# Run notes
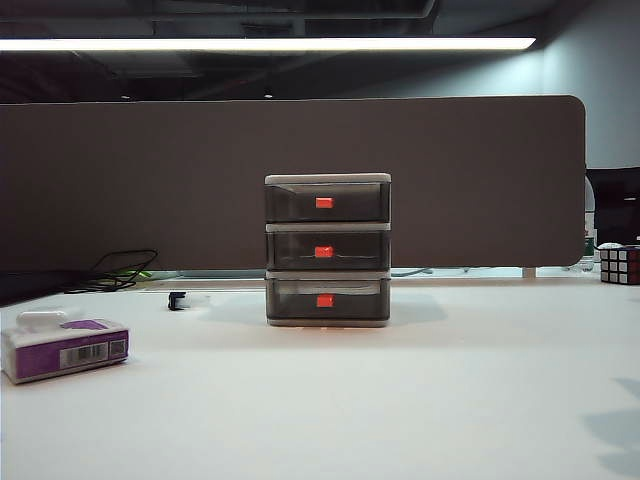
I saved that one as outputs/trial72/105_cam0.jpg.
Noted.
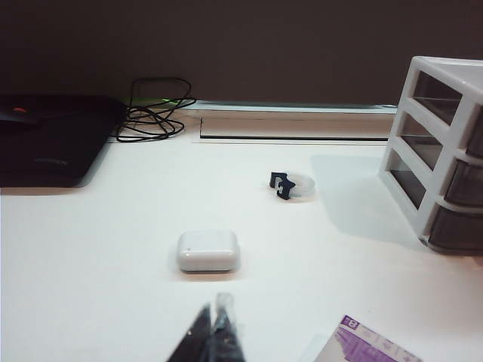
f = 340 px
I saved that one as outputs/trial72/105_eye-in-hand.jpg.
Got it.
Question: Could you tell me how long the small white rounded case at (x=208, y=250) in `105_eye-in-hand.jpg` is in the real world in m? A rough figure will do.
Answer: 0.06

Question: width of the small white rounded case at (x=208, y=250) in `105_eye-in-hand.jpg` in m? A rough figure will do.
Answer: 0.04

